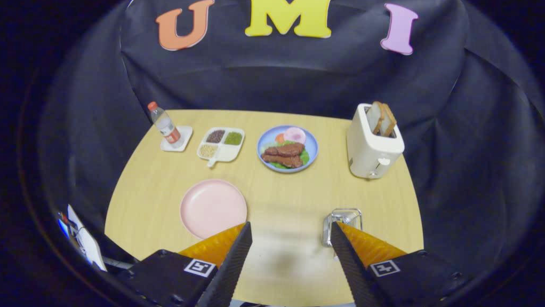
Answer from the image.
The camera sees pixel <186, 216> at a depth of 44.4 cm.
Along the camera's viewing axis, the pink plate located at <213, 207> is 46.9 cm out.
Measured from the camera, pixel <413, 73> is 48.9 cm away.
The toaster located at <375, 148> sits 39.2 cm from the camera.
Of pixel <303, 273> and pixel <302, 53>, the camera is farther from pixel <302, 53>.
The depth of pixel <334, 181> is 51.0 cm.
Pixel <250, 65> is at a depth of 66.2 cm.
